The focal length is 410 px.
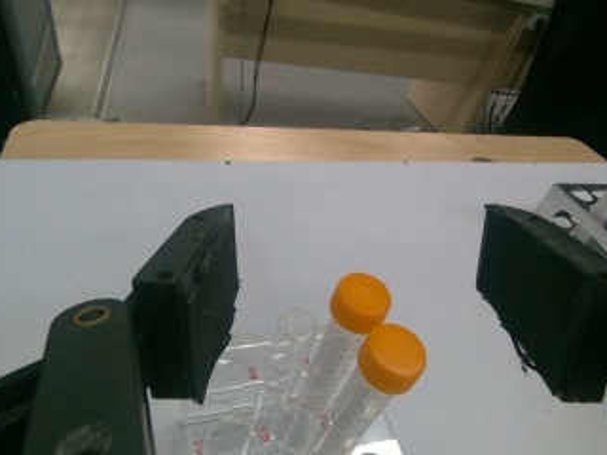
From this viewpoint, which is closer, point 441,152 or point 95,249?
point 95,249

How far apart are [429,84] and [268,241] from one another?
6.715 ft

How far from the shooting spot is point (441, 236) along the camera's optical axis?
1.247 ft

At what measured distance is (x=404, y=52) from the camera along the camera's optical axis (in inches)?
61.65

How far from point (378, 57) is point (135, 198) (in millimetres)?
1444

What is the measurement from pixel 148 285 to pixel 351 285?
0.09 metres

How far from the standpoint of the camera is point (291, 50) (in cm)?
148.1

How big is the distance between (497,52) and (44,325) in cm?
182.4

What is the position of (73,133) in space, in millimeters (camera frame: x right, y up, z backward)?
(-234, 95, -423)

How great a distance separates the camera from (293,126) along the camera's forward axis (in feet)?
6.15

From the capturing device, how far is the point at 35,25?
139.4 centimetres

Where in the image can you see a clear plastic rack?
[247, 378]

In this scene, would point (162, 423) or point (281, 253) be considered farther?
point (281, 253)

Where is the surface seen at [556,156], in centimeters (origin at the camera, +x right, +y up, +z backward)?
(38.2, 10.7, -60.6)

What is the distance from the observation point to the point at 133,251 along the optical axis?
0.981 feet

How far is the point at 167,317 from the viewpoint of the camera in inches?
2.76

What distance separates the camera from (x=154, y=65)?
2.08 metres

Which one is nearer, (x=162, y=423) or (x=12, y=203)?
(x=162, y=423)
